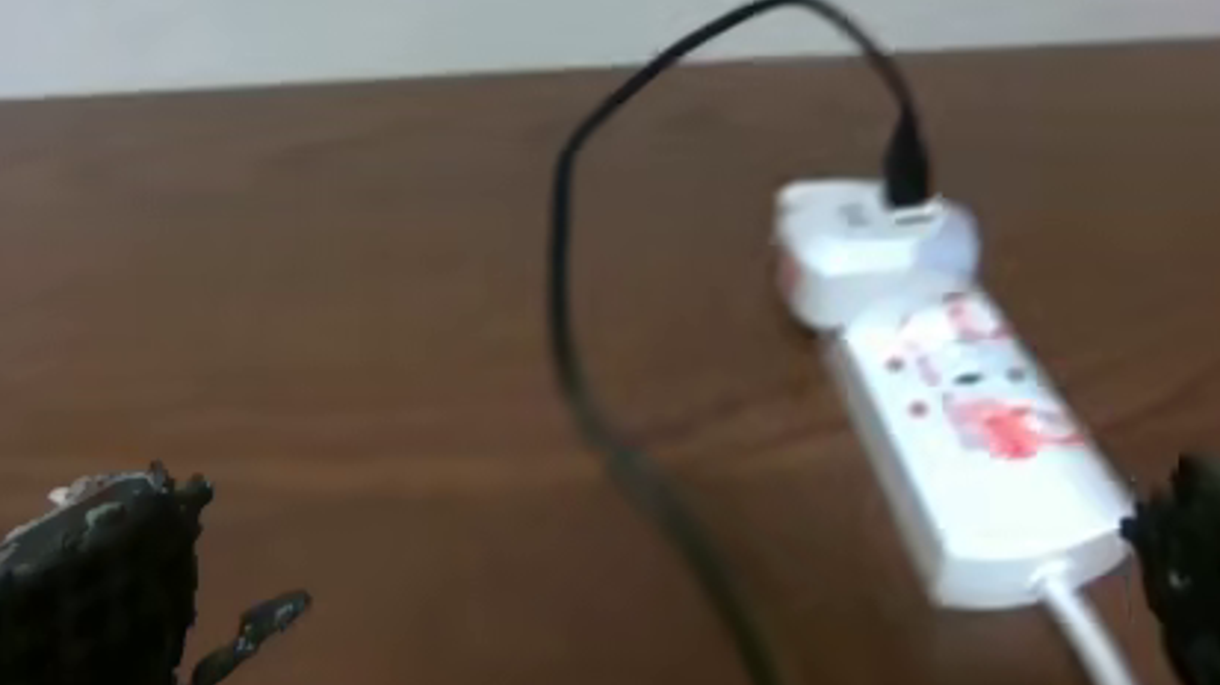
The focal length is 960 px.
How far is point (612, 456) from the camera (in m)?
0.33
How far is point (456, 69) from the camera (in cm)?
61.3
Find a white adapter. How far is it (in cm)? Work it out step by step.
Pixel: (866, 252)
Opposite edges: (778, 255), (976, 255)
Size in the image = 976 − 778 = 198 px
Real size ≈ 7.1 cm
Depth = focal length × real size / size in the image = 960 × 7.1 / 198 = 34.4 cm
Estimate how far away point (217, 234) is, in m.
0.46
